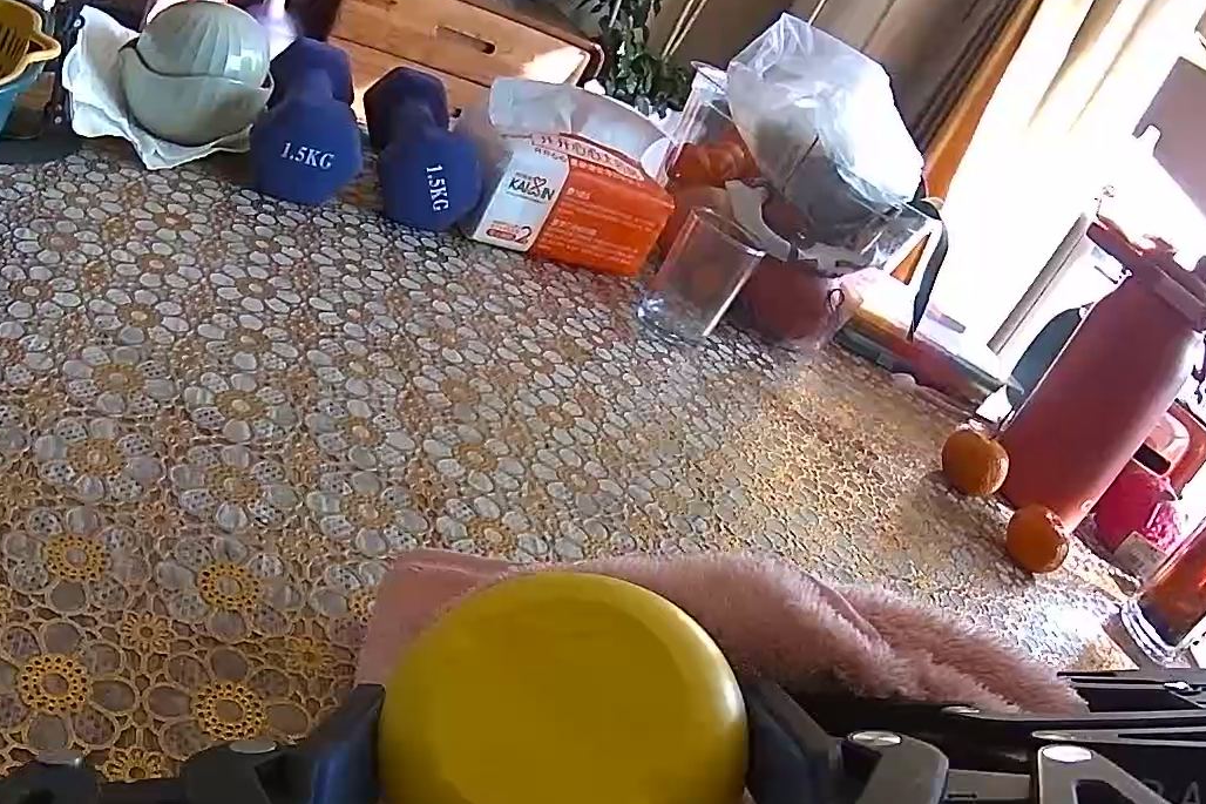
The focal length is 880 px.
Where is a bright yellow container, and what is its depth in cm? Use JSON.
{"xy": [563, 737], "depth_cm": 11.6}
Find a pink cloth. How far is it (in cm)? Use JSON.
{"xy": [785, 627], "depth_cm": 17.5}
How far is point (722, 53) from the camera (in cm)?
177.3
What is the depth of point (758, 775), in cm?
11.7
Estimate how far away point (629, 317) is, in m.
0.544
